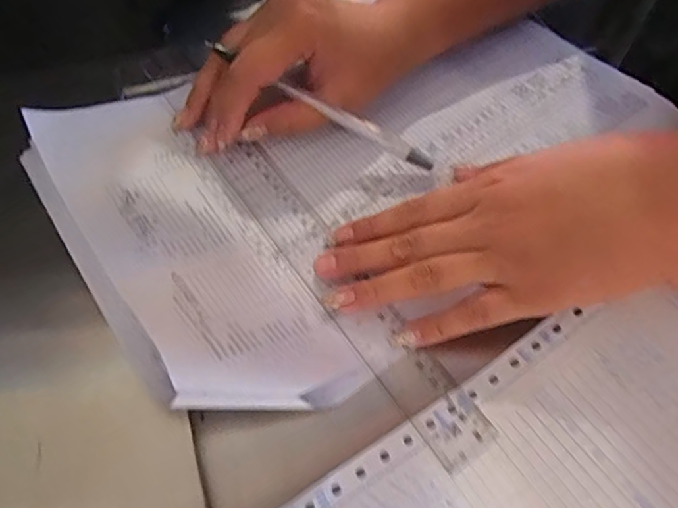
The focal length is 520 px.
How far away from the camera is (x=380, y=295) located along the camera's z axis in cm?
24.7

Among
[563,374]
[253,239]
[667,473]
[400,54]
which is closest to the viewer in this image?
[667,473]

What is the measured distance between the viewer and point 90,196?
0.882 feet

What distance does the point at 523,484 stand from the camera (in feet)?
0.730

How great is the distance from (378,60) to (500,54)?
11.0 cm

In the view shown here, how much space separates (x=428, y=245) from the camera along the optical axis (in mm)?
246

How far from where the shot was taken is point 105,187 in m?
0.275

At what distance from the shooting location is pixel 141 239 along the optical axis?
258 millimetres

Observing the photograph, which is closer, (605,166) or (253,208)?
(605,166)

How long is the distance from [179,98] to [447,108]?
17.3 cm

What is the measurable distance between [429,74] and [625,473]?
258 millimetres

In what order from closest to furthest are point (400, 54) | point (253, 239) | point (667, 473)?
point (667, 473)
point (253, 239)
point (400, 54)

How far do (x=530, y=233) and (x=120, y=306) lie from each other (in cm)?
18.5

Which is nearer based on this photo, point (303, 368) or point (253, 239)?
point (303, 368)

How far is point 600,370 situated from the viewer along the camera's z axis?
0.763ft

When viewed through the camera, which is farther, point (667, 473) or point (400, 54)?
point (400, 54)

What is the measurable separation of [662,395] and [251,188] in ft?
0.742

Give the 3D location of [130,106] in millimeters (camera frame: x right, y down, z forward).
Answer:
(-129, -91, 320)

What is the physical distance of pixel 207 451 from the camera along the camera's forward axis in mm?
224

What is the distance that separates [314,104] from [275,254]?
0.291ft

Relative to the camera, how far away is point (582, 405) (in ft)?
0.753

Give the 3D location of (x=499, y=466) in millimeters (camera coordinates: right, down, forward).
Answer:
(71, 93, 227)

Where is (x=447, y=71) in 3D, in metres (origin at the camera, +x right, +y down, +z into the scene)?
(0.074, -0.124, 0.351)
